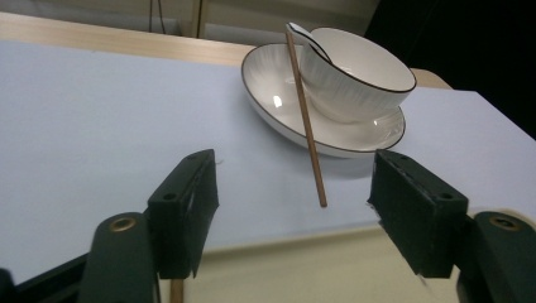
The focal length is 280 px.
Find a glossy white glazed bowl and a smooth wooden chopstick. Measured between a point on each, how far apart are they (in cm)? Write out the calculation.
Glossy white glazed bowl: pixel (358, 87), depth ≈ 22.9 cm
Smooth wooden chopstick: pixel (310, 136), depth ≈ 21.5 cm
Difference in the image plane ≈ 6.0 cm
Depth difference = 22.9 − 21.5 = 1.4 cm
Total distance = √(difference in the image plane² + depth difference²) = √(6.0² + 1.4²) = 6.2 cm
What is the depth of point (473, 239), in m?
0.06
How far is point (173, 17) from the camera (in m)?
1.29
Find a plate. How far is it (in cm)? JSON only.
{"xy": [345, 140], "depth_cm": 27.5}
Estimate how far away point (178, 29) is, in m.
1.36
